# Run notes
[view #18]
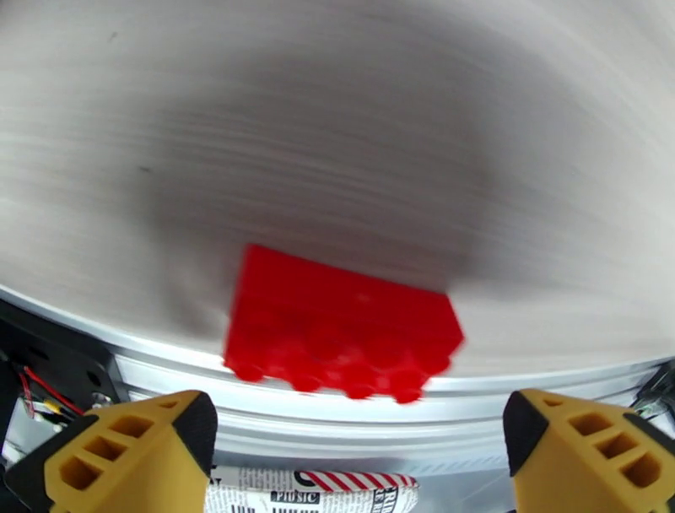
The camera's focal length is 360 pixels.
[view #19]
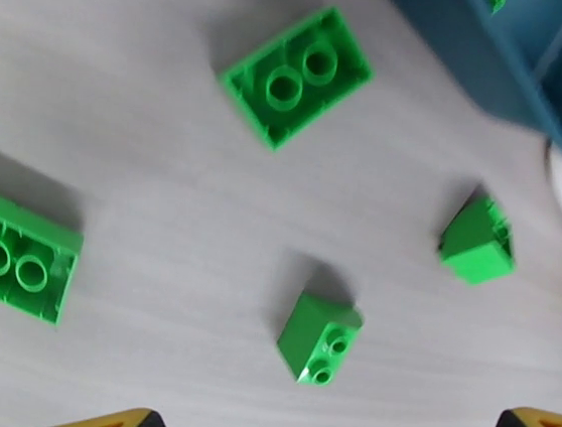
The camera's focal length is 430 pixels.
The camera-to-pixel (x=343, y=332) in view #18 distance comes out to 84 millimetres.
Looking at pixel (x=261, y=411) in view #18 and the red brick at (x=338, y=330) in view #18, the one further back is pixel (x=261, y=411) in view #18.
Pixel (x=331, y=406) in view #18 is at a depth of 134 millimetres.
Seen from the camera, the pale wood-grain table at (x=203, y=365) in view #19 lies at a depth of 188 millimetres.
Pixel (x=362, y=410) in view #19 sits 234 millimetres from the camera.
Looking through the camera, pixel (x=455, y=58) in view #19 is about 162 millimetres away.
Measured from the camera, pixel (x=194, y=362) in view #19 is 185 millimetres away.
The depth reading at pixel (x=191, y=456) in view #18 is 75 millimetres.
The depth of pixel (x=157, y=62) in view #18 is 61 millimetres.
